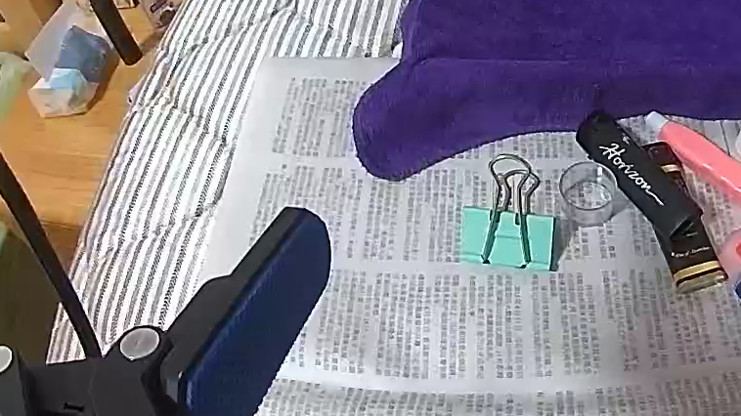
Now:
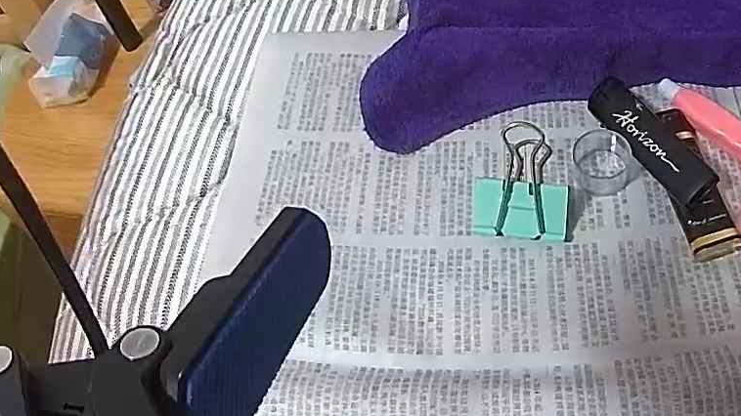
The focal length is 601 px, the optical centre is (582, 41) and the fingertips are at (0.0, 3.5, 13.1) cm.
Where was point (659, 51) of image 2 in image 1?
[648, 84]
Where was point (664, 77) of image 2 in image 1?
[652, 110]
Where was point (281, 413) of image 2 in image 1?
out of view
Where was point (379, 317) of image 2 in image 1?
[368, 340]
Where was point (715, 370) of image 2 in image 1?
[694, 400]
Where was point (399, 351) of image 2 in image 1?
[386, 373]
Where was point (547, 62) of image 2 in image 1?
[537, 93]
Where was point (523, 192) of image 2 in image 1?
[509, 221]
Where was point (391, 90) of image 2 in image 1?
[383, 118]
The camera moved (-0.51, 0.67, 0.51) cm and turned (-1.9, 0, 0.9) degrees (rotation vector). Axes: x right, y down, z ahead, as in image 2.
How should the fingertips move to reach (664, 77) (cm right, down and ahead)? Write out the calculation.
Same point in image 1: (652, 110)
Lens distortion: small
With the camera's turn undone = (652, 110) rotated by (1.9, 0, -0.9) degrees = (653, 89)
Disparity in y = 89 - 77 = 12 px
Pixels from centre = 89 - 41 = 48 px
Depth = (focal length * move down - pixels from centre * move ahead) / disparity = (601 * 0.67 - 48 * 0.51) / 12 = (402.67 - 24.48) / 12 = 378.19 / 12 = 31.5 cm
Right of the camera = (x - centre x) * depth / focal length = (664 - 582) * 31.5 / 601 = 4.3 cm
Down from the camera = (y - centre y) * depth / focal length = (77 - 41) * 31.5 / 601 = 1.9 cm
Offset = (right, down, depth) - fingertips = (4.3, 1.9, 31.5) - (0.0, 3.5, 13.1) = (4.3, -1.6, 18.4) cm
Between the fingers? no
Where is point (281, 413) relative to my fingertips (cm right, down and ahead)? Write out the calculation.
Same point in image 1: out of view, so can't triangulate
Depth ≈ 18.7 cm
Right of the camera ≈ -12.3 cm
Down from the camera ≈ 15.1 cm
Offset = (right, down, depth) - fingertips = (-12.3, 15.1, 18.7) - (0.0, 3.5, 13.1) = (-12.3, 11.6, 5.6) cm
Between the fingers? no
